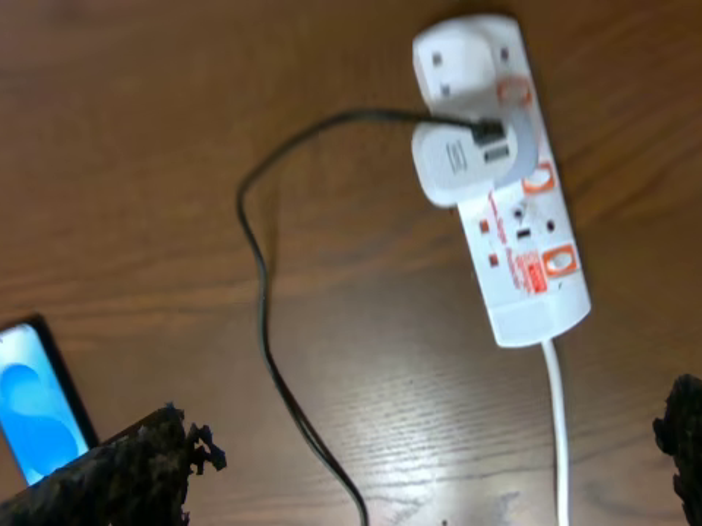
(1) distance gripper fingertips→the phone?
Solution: ~42.8 cm
